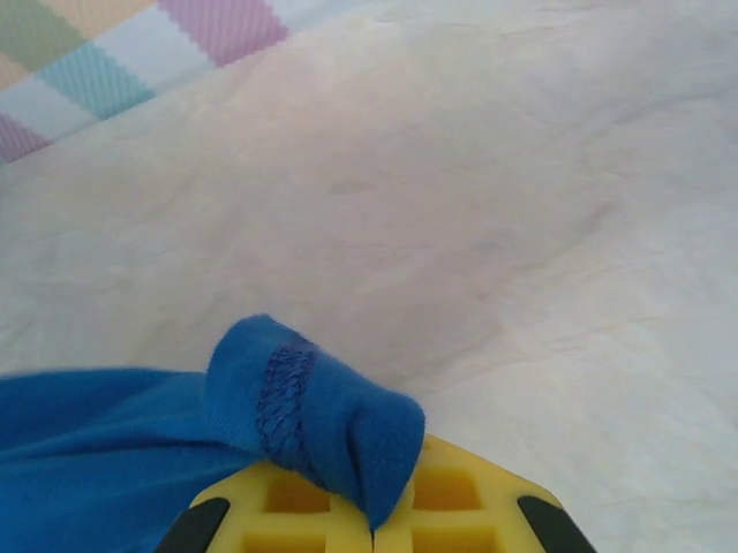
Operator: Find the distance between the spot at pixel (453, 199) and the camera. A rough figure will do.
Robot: I'd estimate 31 cm.
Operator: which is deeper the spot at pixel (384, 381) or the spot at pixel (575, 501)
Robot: That's the spot at pixel (384, 381).
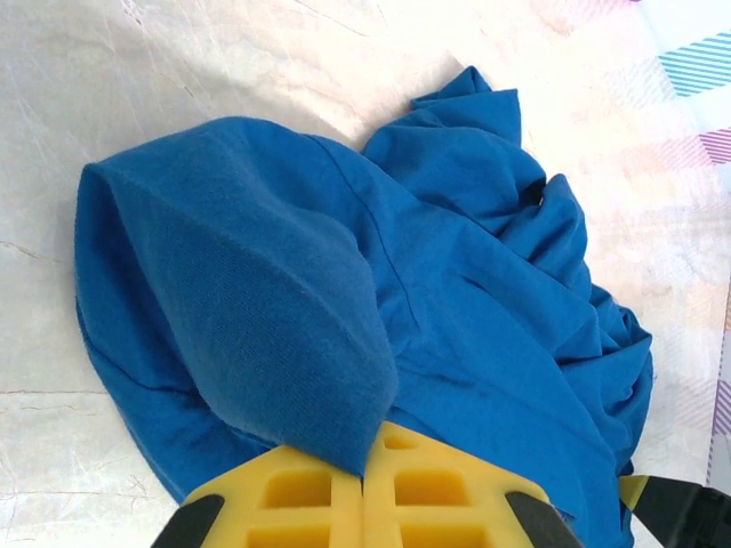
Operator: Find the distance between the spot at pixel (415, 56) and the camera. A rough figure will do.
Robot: I'd estimate 29 cm.
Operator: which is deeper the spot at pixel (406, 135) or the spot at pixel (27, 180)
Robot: That's the spot at pixel (406, 135).
